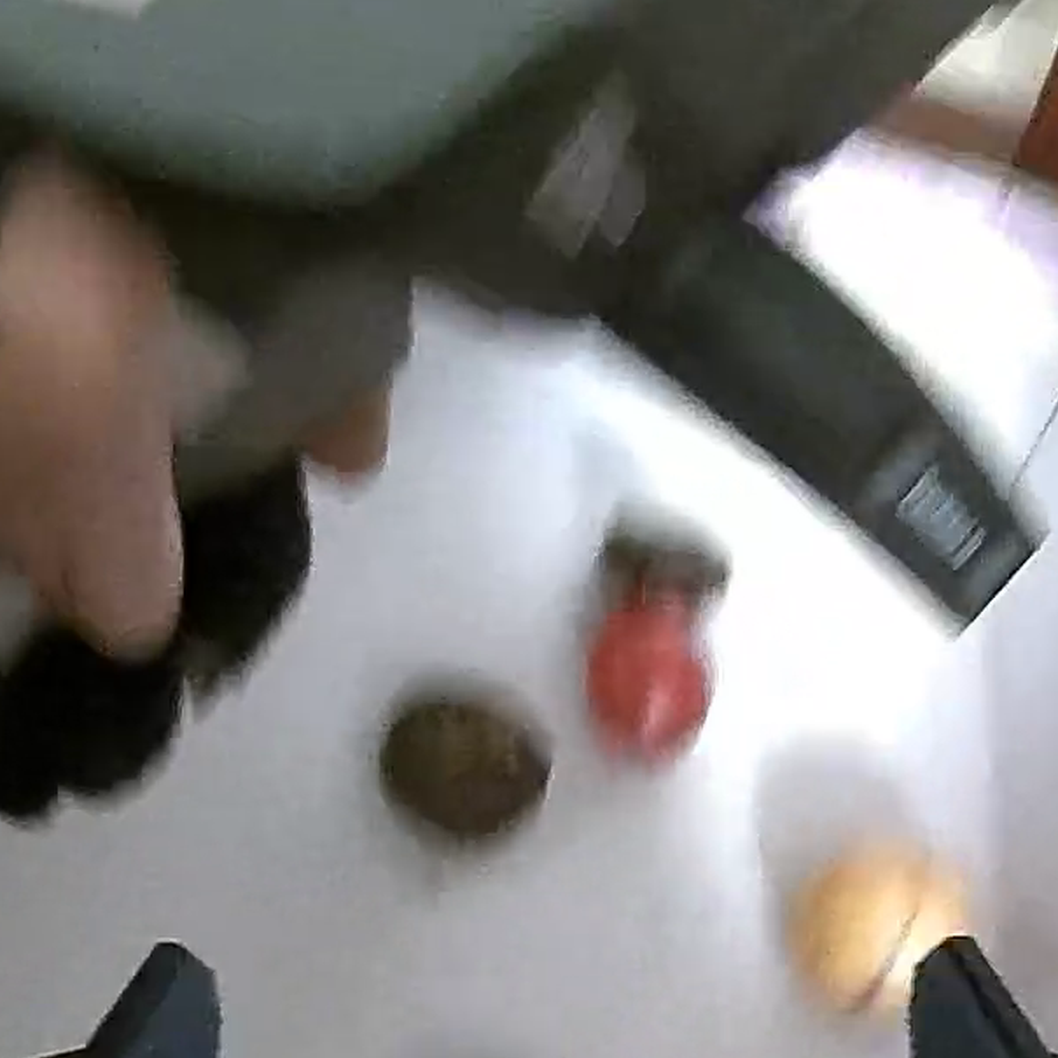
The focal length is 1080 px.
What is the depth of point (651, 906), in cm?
26.5
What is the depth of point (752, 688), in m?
0.297
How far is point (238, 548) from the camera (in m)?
0.120
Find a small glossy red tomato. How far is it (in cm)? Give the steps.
Location: (644, 684)
Edges: (648, 602), (648, 761)
Apparent size = 761 - 602 = 159 px
Physical size ≈ 4.0 cm
Depth = focal length · physical size / apparent size = 1080 · 4.0 / 159 = 27.2 cm
